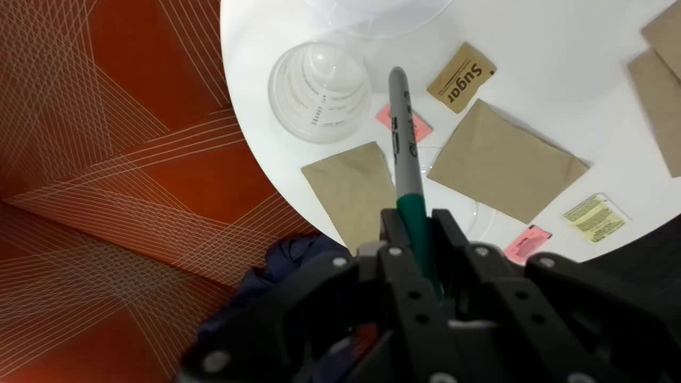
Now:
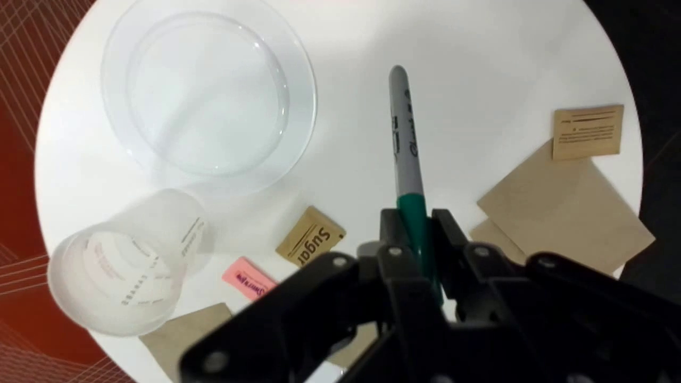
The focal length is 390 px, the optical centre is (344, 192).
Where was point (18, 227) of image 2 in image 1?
[169, 102]
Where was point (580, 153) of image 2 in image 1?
out of view
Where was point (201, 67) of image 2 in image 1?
out of view
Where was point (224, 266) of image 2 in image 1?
[379, 106]
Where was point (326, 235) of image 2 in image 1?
[478, 71]
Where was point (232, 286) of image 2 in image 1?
[383, 126]
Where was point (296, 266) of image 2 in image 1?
[444, 105]
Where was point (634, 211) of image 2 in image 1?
out of view
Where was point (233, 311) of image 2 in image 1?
[382, 150]
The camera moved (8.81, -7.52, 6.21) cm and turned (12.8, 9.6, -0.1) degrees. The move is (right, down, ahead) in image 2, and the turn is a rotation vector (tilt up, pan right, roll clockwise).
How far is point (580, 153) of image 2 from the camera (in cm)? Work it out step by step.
Match in image 1: out of view, so can't triangulate
Estimated depth ≈ 37.5 cm
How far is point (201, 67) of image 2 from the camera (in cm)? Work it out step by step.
Match in image 1: out of view, so can't triangulate
Estimated depth ≈ 34.3 cm
